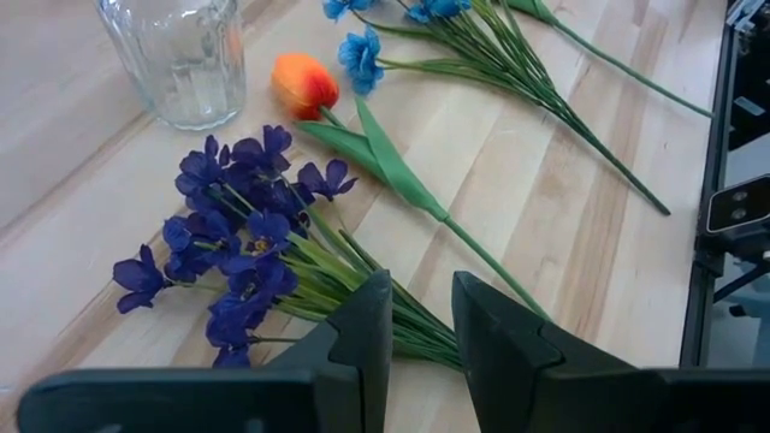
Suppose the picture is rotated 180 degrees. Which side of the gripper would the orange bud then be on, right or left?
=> Right.
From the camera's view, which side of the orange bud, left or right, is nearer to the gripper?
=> Right.
